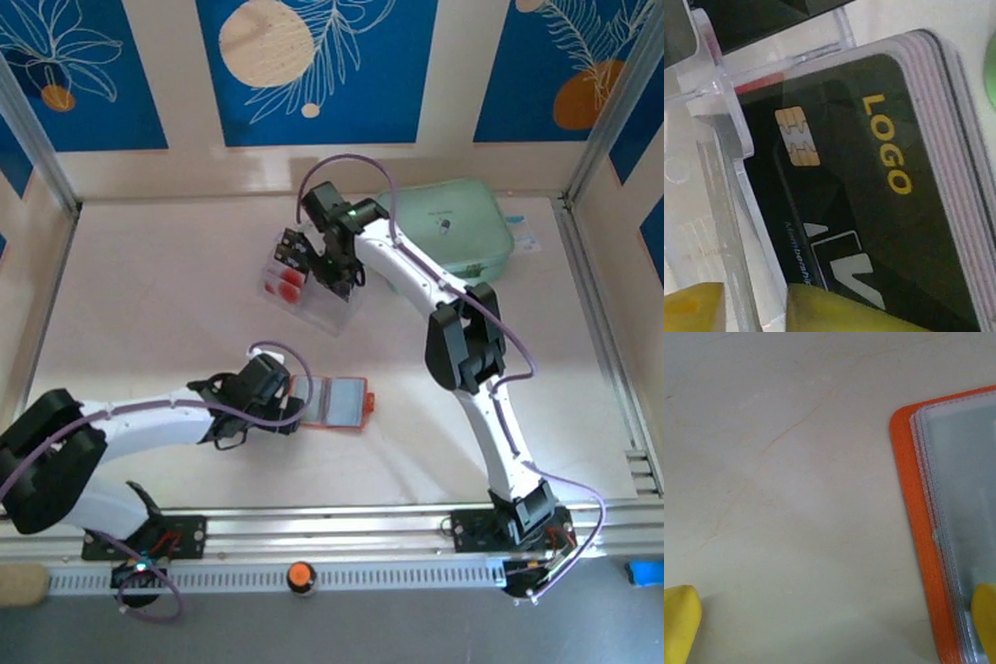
Q1. What depth would a depth sensor at the camera report for the LOGO card @ (883, 196)?
A1. 7.5cm.

Q2. Say which is nearer to the lens: pixel (933, 12) or pixel (881, 114).
A2. Pixel (881, 114).

Q3. Camera-to-pixel (989, 82) range?
A3. 18.5cm.

Q4. Need depth of pixel (924, 10) from the camera.
A4. 17.8cm.

Q5. Estimate the distance between the camera and pixel (726, 38).
A5. 8.9cm.

Q6. How far does the camera sit from pixel (768, 120)?
A6. 8.7cm.

Q7. Judge whether pixel (709, 314) lies more than 5cm away from the camera. (yes/no)
A7. Yes.

